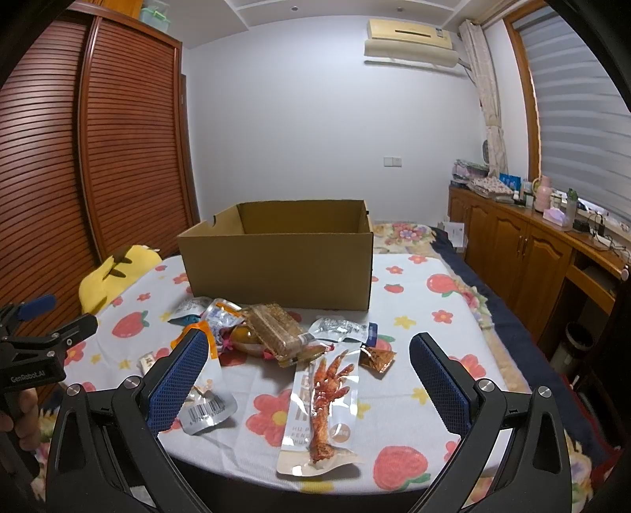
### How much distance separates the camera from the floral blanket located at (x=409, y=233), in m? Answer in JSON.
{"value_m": 1.398}

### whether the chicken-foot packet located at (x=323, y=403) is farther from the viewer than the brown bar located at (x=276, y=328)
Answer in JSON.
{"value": false}

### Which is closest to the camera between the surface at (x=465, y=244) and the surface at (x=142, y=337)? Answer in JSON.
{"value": "surface at (x=142, y=337)"}

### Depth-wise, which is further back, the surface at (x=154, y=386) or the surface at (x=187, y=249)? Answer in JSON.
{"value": "surface at (x=187, y=249)"}

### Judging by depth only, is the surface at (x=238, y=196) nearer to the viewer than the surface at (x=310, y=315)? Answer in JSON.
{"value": false}

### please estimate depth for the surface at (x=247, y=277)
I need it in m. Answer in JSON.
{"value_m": 0.360}

